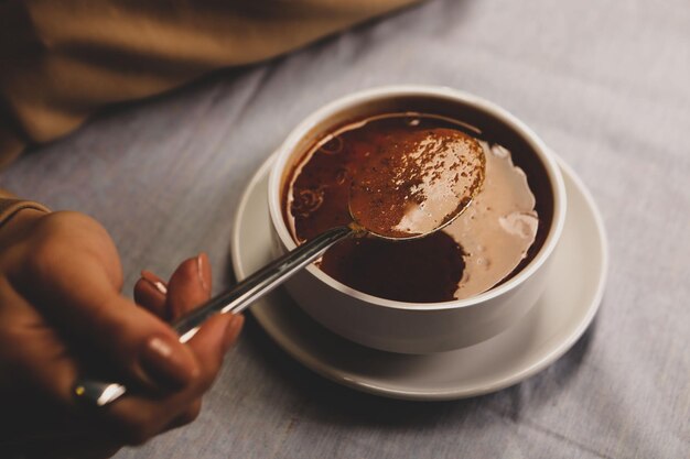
How far off is the saucer rim located at <432, 393> from whoever took this picture?
=> approx. 42cm
How far off is the bowl rim located at <438, 94> from whoever took this picture?
=> approx. 47cm
How far off is point <119, 174> from whoever took this picture?
=> approx. 53cm
